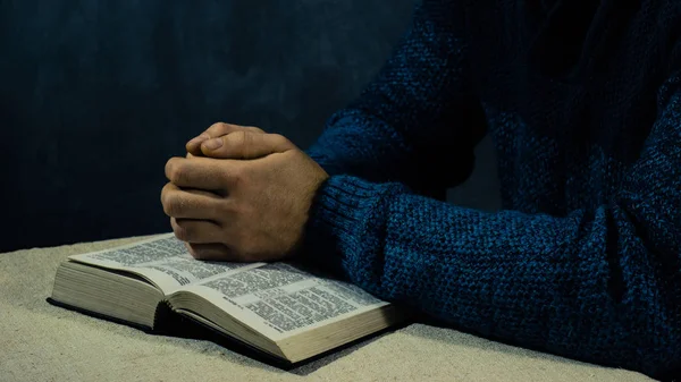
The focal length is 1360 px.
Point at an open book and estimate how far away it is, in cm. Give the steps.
Location: (221, 298)
Edges: (58, 271), (402, 319)
Apparent span = sqrt((402 - 58)^2 + (319 - 271)^2) = 347 px
Real span: about 23.0 cm
Distance from the camera = focal length * real span / apparent span = 1360 * 23.0 / 347 = 90.1 cm
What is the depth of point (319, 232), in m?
0.964
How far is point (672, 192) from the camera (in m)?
0.844
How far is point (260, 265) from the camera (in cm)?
95.6
